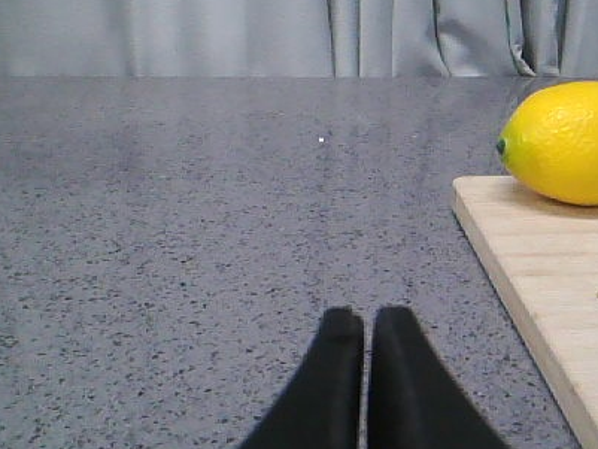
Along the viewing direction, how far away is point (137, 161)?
50.4 centimetres
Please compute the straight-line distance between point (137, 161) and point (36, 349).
21.6 centimetres
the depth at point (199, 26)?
71.5 centimetres
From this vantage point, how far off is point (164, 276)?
35.9 centimetres
